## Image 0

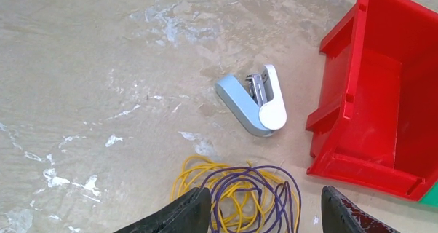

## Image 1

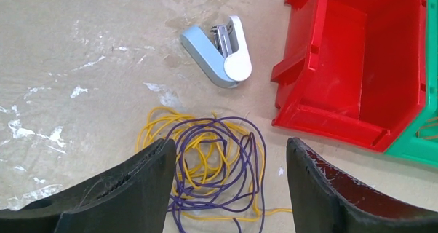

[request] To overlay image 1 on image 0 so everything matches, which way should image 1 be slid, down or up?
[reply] Down.
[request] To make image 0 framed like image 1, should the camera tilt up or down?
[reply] Down.
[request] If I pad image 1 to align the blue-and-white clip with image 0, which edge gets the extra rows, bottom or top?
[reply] Top.
